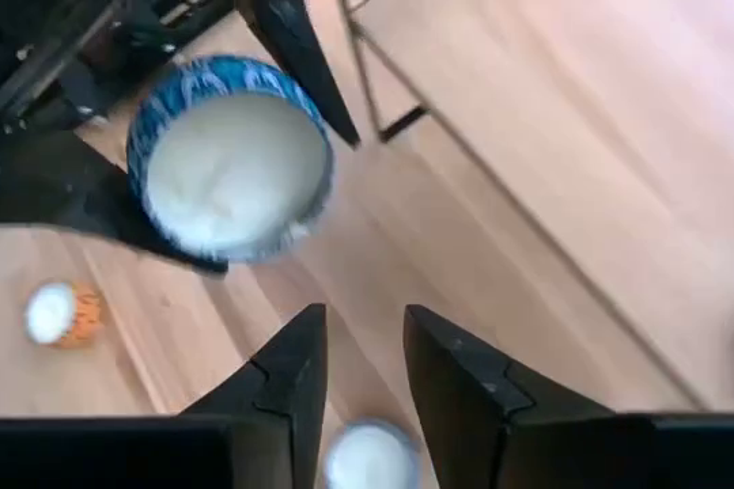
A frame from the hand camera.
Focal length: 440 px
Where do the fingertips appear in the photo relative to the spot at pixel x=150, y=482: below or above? Above
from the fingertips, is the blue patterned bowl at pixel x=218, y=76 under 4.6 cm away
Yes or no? No
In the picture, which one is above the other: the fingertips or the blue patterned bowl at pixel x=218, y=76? The blue patterned bowl at pixel x=218, y=76
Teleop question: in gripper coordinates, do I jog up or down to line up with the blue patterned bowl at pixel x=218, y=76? Up
